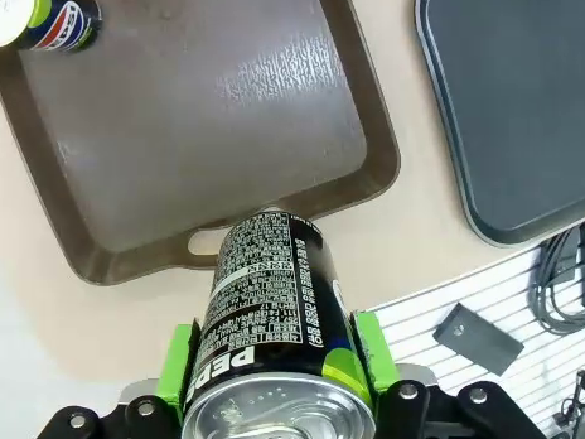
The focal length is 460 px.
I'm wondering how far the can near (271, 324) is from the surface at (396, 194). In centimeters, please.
~28.5 centimeters
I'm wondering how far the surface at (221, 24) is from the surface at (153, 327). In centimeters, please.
~27.3 centimeters
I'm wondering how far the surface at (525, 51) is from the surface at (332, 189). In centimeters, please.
~21.6 centimeters
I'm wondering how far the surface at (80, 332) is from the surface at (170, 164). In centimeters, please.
~19.5 centimeters
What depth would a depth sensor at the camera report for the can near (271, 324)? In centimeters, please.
~11.9 centimeters
